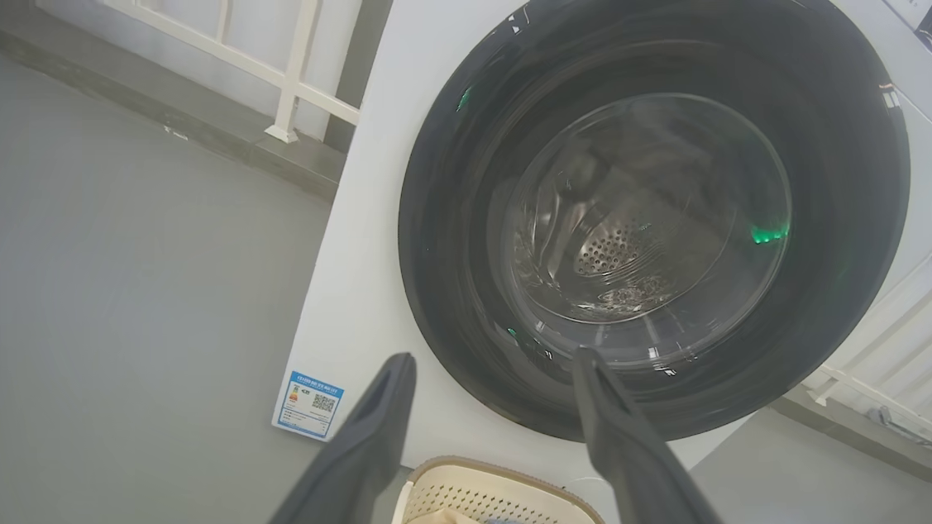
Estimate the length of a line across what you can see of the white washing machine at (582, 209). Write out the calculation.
True span ~ 51.3 cm
Edge pixels: (353, 143), (876, 294)
Apparent span = sqrt((876 - 353)**2 + (294 - 143)**2) = 544 px
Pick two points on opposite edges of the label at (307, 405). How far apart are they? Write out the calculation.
True span ~ 6.6 cm
Edge pixels: (284, 397), (333, 415)
Apparent span = sqrt((333 - 284)**2 + (415 - 397)**2) = 52 px
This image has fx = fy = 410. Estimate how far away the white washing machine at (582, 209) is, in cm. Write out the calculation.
Depth = focal length * true span / apparent span = 410 * 51.3 / 544 = 38.7 cm
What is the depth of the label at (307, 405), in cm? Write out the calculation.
Depth = focal length * true span / apparent span = 410 * 6.6 / 52 = 52.0 cm
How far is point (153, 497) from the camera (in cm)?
43.2
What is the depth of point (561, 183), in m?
0.406
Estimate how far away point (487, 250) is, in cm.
41.0
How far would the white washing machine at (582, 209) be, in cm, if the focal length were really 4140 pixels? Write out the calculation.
Depth = focal length * true span / apparent span = 4140 * 51.3 / 544 = 390.4 cm
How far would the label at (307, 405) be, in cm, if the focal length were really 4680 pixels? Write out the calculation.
Depth = focal length * true span / apparent span = 4680 * 6.6 / 52 = 594.0 cm
